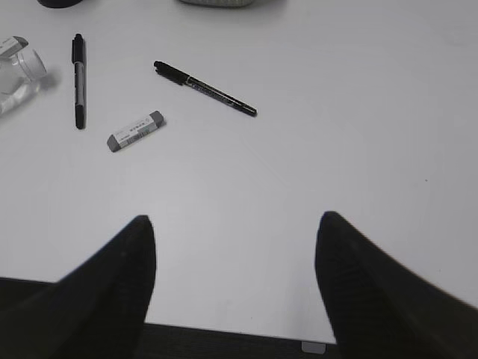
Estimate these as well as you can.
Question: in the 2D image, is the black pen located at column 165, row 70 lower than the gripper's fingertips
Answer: No.

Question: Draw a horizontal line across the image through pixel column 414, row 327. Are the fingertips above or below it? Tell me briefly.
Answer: In the image, the fingertips are above pixel column 414, row 327.

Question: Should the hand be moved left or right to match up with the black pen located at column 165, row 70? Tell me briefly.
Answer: Confirmed: left.

